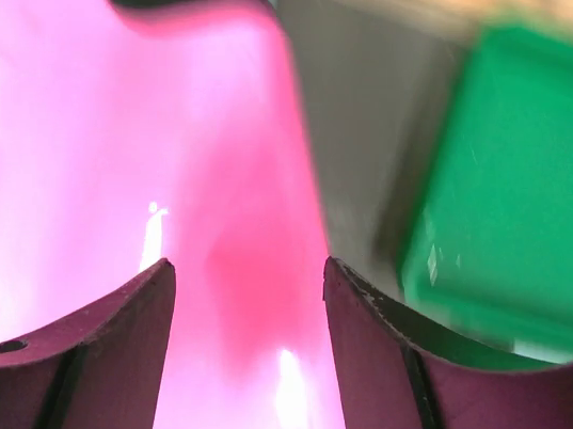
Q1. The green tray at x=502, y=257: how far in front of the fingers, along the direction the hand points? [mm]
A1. 142 millimetres

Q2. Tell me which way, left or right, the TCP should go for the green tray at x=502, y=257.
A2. right

